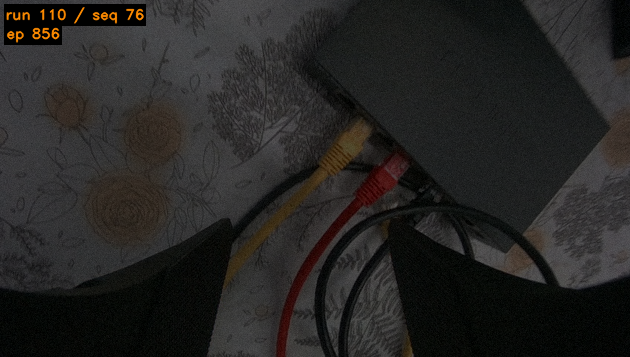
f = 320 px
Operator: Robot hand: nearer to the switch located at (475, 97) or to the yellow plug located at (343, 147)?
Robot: The yellow plug
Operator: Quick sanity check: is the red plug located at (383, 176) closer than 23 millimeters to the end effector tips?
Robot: No
